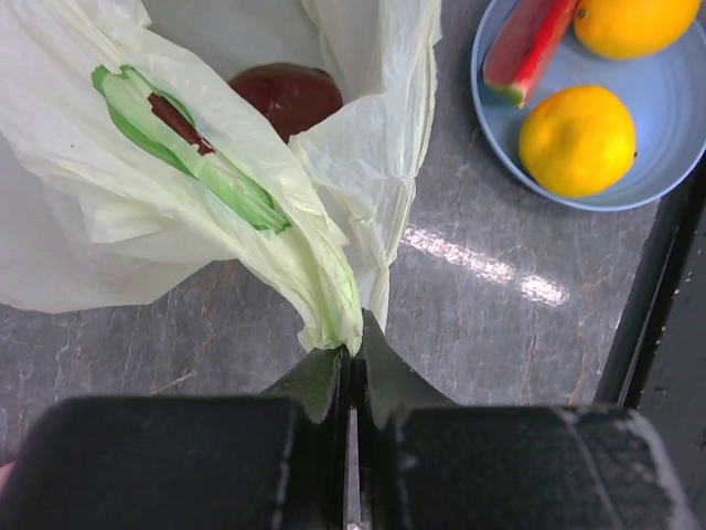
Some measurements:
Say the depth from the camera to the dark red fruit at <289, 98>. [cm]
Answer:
25.5
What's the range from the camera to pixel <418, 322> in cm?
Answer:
32.3
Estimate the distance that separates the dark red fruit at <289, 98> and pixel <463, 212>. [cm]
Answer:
15.5
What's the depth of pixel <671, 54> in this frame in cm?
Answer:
34.6
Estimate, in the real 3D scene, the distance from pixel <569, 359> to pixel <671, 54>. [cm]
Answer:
25.9
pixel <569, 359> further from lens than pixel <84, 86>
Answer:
Yes
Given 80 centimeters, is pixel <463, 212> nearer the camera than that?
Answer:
Yes
